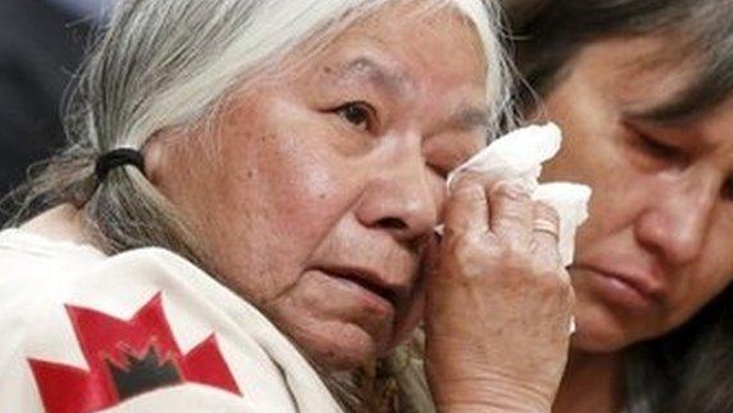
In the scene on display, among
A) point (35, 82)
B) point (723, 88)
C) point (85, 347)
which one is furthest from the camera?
point (35, 82)

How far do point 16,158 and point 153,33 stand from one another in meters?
2.82

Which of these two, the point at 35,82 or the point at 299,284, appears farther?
the point at 35,82

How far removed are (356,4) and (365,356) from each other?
0.30m

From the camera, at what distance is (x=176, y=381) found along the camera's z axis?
174 inches

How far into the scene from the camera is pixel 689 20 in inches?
224

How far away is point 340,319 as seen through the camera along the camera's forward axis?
15.7ft

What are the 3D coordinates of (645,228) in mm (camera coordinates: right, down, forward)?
(279, 22, 5723)

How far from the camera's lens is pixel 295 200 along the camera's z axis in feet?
15.5

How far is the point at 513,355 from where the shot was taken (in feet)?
15.9

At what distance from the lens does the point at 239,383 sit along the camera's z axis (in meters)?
4.49

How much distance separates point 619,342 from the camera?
5.81 metres

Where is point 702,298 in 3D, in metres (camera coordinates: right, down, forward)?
(0.34, 0.09, 5.86)

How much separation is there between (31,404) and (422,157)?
1.99 ft

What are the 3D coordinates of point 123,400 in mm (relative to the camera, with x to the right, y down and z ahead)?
(-185, 148, 4364)

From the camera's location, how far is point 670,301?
19.0 ft

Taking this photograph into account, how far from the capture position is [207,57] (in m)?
4.78

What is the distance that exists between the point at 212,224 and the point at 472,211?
0.25 m

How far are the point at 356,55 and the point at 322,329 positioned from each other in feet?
0.76

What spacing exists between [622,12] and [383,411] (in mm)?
827

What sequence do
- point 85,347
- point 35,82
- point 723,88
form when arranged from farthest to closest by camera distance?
point 35,82
point 723,88
point 85,347

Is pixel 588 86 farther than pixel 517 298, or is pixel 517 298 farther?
pixel 588 86

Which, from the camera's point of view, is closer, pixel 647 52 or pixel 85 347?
pixel 85 347
